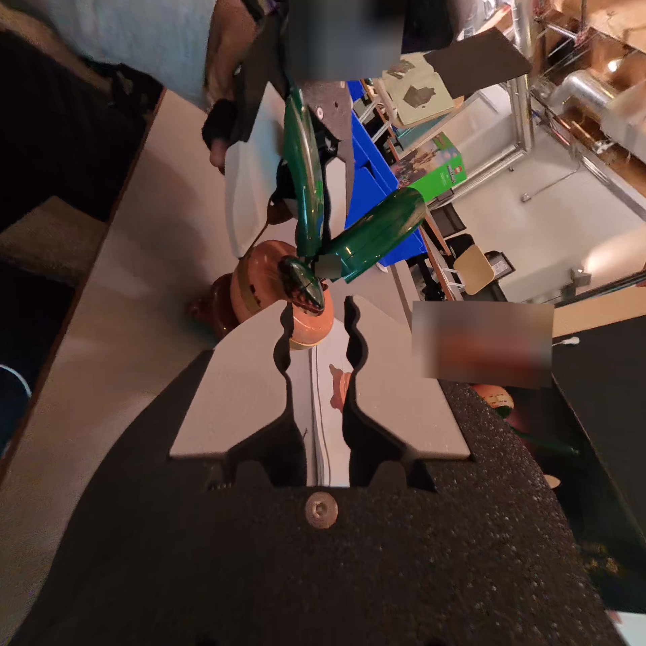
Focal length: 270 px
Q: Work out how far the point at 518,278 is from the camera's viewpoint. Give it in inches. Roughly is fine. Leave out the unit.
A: 175
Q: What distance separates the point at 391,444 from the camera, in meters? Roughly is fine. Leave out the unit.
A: 0.06
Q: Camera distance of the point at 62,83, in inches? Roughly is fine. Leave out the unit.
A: 9
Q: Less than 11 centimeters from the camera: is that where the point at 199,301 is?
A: No.
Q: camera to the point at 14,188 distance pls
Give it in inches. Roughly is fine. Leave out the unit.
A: 10
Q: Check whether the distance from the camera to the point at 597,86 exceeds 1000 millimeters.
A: Yes.
